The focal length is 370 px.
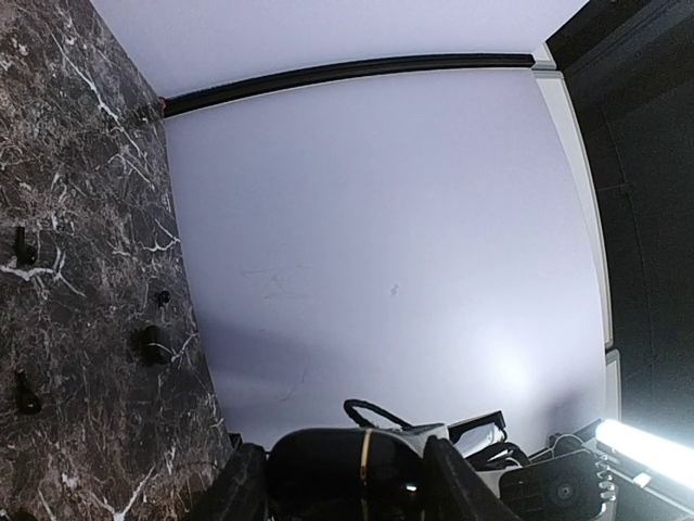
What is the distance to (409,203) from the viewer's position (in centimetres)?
77.8

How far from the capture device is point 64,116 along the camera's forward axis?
0.29m

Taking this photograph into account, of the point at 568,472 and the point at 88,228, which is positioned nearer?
the point at 568,472

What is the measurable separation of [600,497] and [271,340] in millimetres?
671

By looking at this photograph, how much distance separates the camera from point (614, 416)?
1.01 meters

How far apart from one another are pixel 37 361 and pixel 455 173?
811 mm

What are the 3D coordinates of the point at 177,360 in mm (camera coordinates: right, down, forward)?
(-234, 143, 496)

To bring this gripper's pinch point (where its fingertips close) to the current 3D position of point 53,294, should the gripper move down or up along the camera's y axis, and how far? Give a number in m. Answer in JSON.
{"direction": "up", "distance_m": 0.027}

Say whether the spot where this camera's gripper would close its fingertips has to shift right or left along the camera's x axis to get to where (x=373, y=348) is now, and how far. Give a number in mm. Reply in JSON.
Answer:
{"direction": "right", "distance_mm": 70}

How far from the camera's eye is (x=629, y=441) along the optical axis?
1.794 feet

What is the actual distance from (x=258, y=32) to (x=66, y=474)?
0.70 m

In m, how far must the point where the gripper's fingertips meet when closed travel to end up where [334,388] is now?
0.68

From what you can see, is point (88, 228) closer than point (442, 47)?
Yes

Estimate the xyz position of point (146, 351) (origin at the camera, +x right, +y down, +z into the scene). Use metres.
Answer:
(-0.228, 0.106, 0.396)

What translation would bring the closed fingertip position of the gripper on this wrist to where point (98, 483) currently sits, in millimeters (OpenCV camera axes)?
(-200, 127, 131)

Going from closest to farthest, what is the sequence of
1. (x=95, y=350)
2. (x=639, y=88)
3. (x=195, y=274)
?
(x=95, y=350)
(x=195, y=274)
(x=639, y=88)

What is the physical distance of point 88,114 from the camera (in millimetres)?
343

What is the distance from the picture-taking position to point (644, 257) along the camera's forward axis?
7.145 feet

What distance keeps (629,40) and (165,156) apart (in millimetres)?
2903

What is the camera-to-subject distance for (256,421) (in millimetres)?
717

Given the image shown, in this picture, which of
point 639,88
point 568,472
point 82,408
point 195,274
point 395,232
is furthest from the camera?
point 639,88

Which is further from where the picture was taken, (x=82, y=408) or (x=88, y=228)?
(x=88, y=228)

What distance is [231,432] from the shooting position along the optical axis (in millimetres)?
709

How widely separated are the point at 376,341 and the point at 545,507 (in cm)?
62.9

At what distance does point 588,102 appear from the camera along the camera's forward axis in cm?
225.5

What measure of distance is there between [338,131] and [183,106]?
1.152 ft

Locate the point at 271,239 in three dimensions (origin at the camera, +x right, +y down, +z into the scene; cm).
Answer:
(-13.5, -4.6, 74.6)
